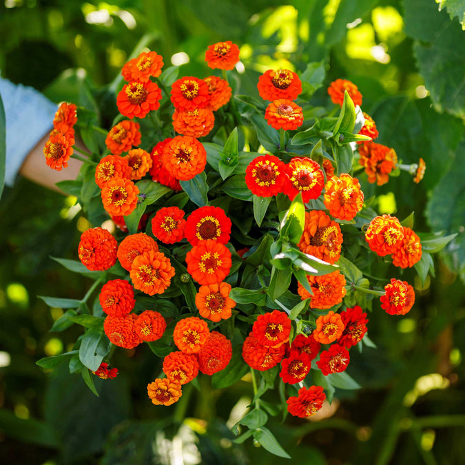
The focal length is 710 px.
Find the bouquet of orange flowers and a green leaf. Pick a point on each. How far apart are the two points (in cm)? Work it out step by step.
Bouquet of orange flowers: pixel (234, 234), depth ≈ 64.7 cm
Green leaf: pixel (269, 442), depth ≈ 61.8 cm
Offset in the image plane ≈ 18.3 cm
Depth offset = 64.7 − 61.8 = 2.9 cm
Total distance = √(offset in the image plane² + depth offset²) = √(18.3² + 2.9²) = 18.5 cm
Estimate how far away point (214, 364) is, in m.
0.583
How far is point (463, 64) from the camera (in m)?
0.800
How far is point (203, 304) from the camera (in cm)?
56.7
